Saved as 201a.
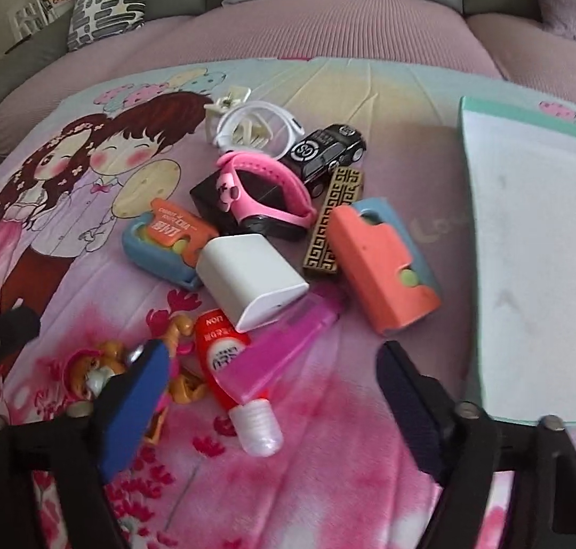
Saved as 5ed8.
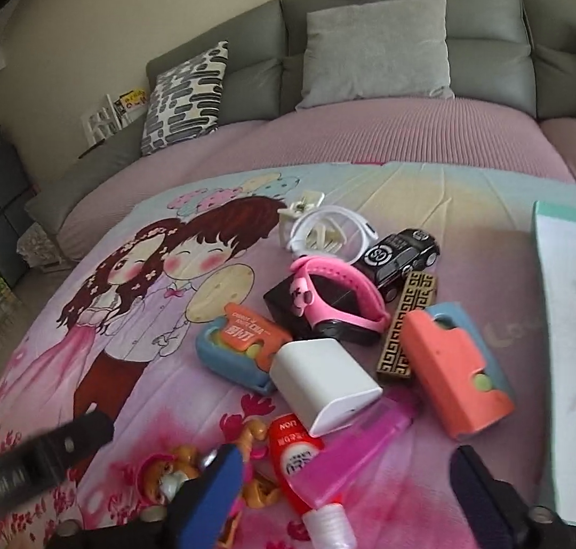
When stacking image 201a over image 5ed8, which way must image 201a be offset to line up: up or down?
down

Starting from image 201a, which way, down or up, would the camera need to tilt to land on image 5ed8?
up

